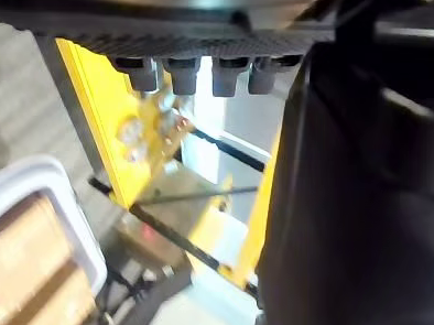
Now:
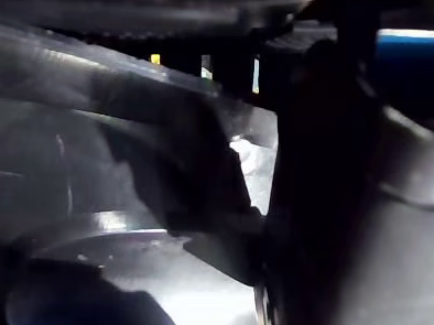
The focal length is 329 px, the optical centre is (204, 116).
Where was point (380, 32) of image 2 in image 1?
moved
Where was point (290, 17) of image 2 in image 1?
on the gripper
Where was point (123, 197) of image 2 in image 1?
out of view
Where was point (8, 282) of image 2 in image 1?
out of view
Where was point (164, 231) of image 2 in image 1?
out of view
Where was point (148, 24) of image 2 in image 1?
on the gripper
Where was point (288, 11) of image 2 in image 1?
on the gripper
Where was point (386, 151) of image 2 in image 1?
on the gripper
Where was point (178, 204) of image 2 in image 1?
out of view
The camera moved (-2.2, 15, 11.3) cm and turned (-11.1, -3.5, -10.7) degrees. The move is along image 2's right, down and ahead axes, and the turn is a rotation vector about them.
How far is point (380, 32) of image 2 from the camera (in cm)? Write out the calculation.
Same point in image 1: it moved, so can't triangulate
Depth by eye ~ 5.0 cm
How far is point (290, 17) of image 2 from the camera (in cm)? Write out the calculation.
Same point in image 1: it moves with the camera, so can't triangulate
Depth by eye ~ 6.5 cm
